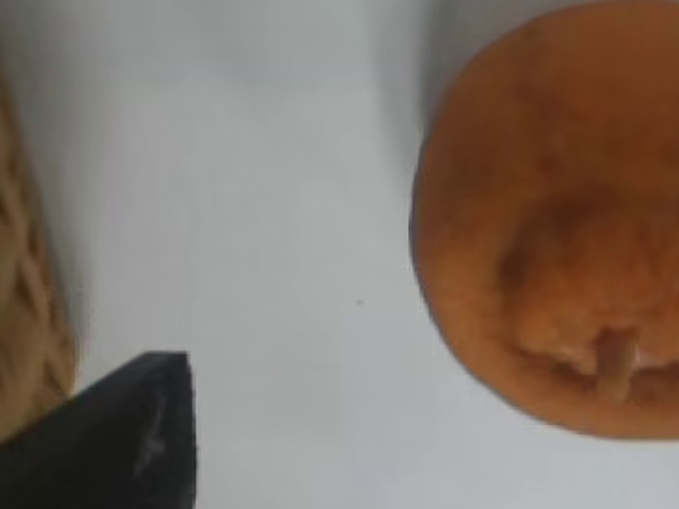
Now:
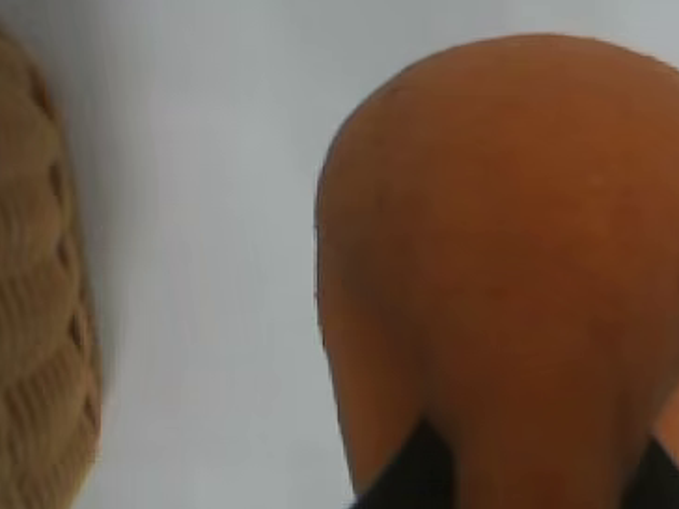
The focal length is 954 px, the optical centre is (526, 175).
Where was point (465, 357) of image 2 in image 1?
moved
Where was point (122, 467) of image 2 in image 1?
hidden
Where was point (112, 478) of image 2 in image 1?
hidden
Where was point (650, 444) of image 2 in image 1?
on the gripper
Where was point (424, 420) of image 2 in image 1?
on the gripper
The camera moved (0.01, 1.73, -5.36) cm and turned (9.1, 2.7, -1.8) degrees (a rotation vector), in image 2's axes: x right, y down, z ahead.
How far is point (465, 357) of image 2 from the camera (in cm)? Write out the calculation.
Same point in image 1: it moved, so can't triangulate
Estimated depth ≈ 9.9 cm
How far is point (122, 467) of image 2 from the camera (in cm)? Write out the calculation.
Same point in image 1: hidden, so can't triangulate
Estimated depth ≈ 28.5 cm
